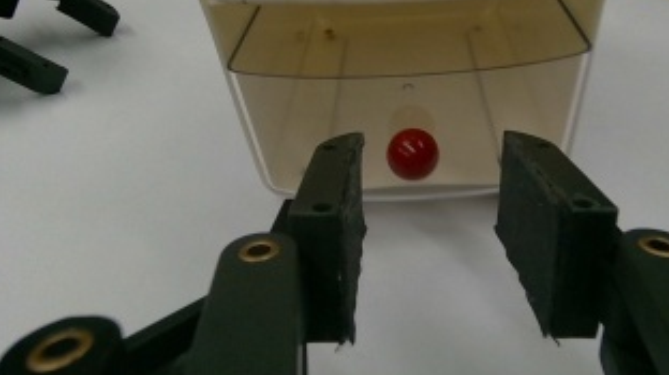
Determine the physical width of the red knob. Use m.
0.017 metres

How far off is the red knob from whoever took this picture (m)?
0.152 metres

